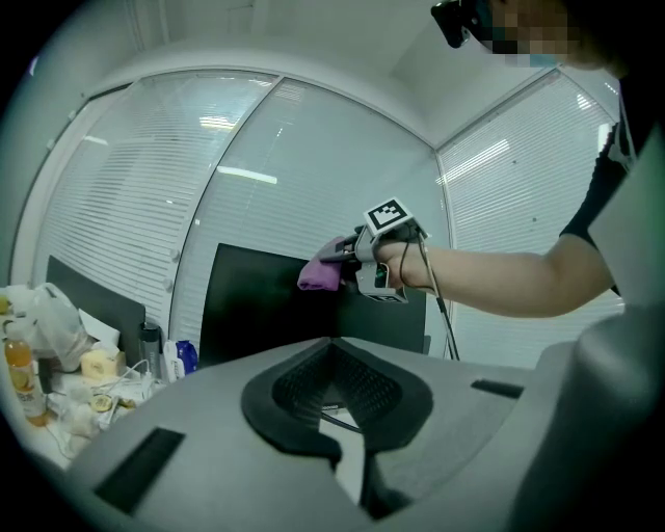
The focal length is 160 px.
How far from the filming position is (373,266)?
238 mm

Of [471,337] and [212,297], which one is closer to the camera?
[212,297]

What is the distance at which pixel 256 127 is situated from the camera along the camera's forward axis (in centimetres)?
52.1

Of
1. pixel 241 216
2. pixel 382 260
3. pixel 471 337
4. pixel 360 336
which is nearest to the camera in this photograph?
pixel 382 260

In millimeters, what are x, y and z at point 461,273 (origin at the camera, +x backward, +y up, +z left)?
(-175, -11, -175)

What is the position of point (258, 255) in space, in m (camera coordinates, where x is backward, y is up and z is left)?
(-0.324, 0.023, 0.160)

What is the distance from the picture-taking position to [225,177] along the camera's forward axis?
0.461 m

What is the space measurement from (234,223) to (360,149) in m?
0.697

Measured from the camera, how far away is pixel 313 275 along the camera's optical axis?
0.313m

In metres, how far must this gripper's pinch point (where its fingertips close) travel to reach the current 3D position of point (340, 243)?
0.208

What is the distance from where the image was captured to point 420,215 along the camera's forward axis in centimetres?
75.9

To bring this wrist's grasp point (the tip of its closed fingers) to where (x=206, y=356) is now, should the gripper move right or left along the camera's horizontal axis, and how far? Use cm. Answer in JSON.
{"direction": "left", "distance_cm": 27.3}

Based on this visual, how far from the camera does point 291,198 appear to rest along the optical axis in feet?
1.760

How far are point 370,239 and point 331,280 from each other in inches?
4.72

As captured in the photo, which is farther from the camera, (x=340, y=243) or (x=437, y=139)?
(x=437, y=139)

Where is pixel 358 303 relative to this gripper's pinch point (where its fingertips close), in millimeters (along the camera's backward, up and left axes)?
(-271, -42, -60)

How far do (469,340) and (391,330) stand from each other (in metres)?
0.647

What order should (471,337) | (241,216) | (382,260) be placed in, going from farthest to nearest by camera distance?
(471,337) → (241,216) → (382,260)

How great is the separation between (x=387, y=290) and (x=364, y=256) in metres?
0.063

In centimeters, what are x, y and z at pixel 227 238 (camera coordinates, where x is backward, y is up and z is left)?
(-44.6, 8.8, 33.6)

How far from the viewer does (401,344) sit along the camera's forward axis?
15.92 inches

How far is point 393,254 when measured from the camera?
0.774 feet

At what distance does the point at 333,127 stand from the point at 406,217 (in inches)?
31.36

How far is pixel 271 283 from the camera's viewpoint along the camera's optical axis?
32.4 cm

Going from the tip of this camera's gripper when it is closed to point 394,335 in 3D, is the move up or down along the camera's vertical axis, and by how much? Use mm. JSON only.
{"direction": "down", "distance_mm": 141}

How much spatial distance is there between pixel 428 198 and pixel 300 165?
75.3 cm

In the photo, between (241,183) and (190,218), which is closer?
(190,218)
